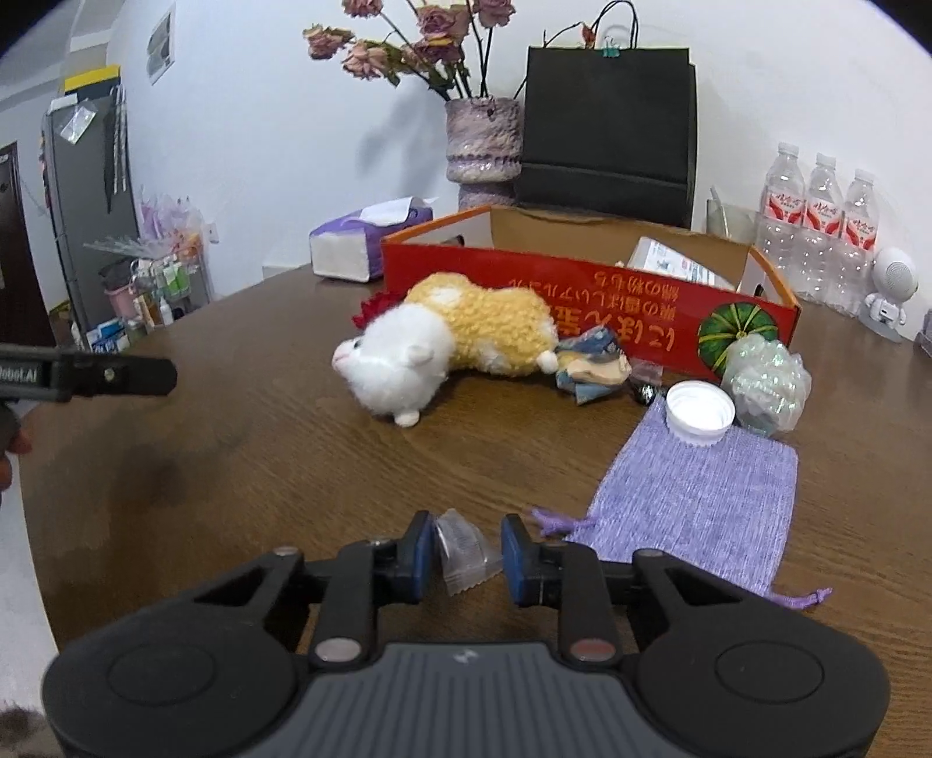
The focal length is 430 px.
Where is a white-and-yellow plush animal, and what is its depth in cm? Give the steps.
Position in the image: (443, 350)
Opposite edges: (344, 378), (546, 304)
Size in pixels = √((546 - 344)² + (378 - 304)²) = 215 px
Real size ≈ 13.0 cm
Distance from the camera = focal length × real size / size in pixels = 430 × 13.0 / 215 = 26.0 cm
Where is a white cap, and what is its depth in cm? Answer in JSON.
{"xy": [698, 411], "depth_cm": 21.4}
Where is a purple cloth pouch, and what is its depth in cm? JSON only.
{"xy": [692, 502], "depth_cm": 17.9}
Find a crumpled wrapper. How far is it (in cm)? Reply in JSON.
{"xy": [593, 365], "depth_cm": 25.0}
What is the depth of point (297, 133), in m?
0.908
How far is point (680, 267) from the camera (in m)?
0.271
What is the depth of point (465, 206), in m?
0.667
